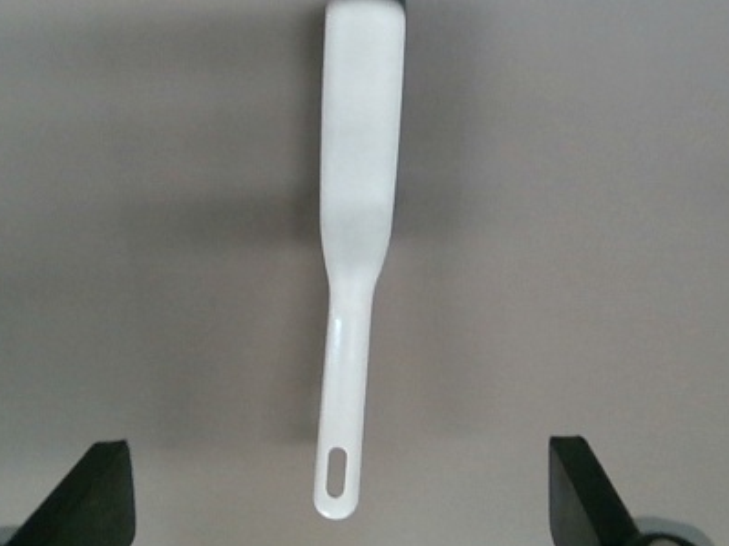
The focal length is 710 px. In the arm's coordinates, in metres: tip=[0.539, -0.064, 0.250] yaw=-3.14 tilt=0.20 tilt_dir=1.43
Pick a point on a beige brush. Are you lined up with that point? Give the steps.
Beige brush: pixel (357, 154)
Where the gripper would land: (374, 178)
Error right in the image ≈ -0.008 m
Error up in the image ≈ 0.014 m
Image right, in the arm's axes = (cos(yaw), sin(yaw)) = (cos(-3.14), sin(-3.14)) = (-1.000, -0.002)
Image up, in the arm's axes = (-sin(yaw), cos(yaw)) = (0.002, -1.000)
Move = error right × image right + error up × image up = -0.008 × (-1.000, -0.002) + 0.014 × (0.002, -1.000) = (0.008, -0.014) m
New position = tip + move = (0.539, -0.064) + (0.008, -0.014) = (0.547, -0.078) m
Length of the move = √(0.008² + (-0.014)²) = 0.016 m
Lined up (within 0.02 m)? 0.016 < 0.02, so yes
